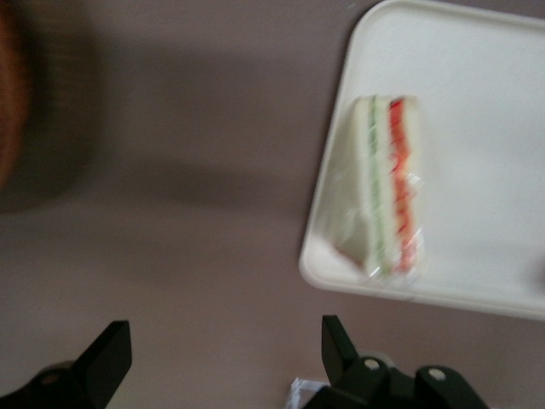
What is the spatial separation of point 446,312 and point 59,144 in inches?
17.51

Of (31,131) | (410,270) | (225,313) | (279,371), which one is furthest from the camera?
(279,371)

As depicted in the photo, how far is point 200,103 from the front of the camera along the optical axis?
0.939ft

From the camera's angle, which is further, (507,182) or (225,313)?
(225,313)

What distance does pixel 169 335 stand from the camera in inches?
16.23

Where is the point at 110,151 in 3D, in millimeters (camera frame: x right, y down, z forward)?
(-154, -54, 308)

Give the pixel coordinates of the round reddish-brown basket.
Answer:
(7, 102)

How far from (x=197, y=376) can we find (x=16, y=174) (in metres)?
0.32

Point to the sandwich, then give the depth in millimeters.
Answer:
(387, 188), 245 millimeters

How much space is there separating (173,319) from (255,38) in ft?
1.06

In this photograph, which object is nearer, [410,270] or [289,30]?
[410,270]

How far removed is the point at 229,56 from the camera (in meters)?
0.27

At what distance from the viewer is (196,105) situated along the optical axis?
11.30 inches

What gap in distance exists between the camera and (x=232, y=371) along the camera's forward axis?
43.8 cm

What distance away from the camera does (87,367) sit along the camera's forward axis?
0.358ft

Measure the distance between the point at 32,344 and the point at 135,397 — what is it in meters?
0.15

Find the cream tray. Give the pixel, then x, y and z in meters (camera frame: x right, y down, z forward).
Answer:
[476, 94], at (0.168, -0.096, 0.274)

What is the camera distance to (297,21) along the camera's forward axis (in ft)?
0.84

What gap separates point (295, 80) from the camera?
10.85 inches

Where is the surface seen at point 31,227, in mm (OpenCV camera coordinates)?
(-258, 19, 348)
